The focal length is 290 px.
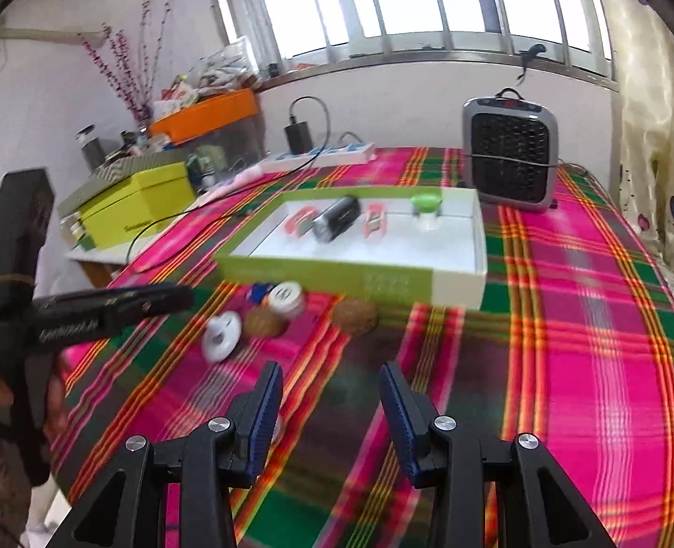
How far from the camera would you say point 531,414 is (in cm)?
12.4

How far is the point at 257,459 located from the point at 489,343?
0.533 feet

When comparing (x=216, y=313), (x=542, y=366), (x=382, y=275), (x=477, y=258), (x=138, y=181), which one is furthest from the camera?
(x=138, y=181)

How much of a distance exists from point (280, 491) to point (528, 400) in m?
0.152

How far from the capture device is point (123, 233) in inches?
19.59

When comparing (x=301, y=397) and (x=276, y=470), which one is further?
(x=301, y=397)

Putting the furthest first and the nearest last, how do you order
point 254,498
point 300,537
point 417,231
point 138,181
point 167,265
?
1. point 138,181
2. point 167,265
3. point 417,231
4. point 254,498
5. point 300,537

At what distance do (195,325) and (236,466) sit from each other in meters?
0.211

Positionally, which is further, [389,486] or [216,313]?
[216,313]

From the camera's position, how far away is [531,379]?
0.141m

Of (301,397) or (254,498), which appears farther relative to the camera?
(301,397)

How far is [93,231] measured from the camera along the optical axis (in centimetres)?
50.6

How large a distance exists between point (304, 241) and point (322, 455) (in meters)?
0.227

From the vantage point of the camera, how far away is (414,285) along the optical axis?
0.653ft

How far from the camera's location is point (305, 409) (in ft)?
0.530

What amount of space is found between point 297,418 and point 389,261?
0.159 metres

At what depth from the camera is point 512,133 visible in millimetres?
243

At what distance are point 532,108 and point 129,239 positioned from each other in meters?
0.718

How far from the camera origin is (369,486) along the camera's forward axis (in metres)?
0.117

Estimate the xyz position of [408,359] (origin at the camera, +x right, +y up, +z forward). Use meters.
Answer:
(0.046, -0.054, 0.176)

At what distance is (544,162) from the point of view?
23.7 centimetres

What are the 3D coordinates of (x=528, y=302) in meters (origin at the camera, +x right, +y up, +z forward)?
(0.149, -0.019, 0.188)

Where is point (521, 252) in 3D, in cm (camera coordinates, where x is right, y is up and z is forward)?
(17.5, 2.3, 23.4)
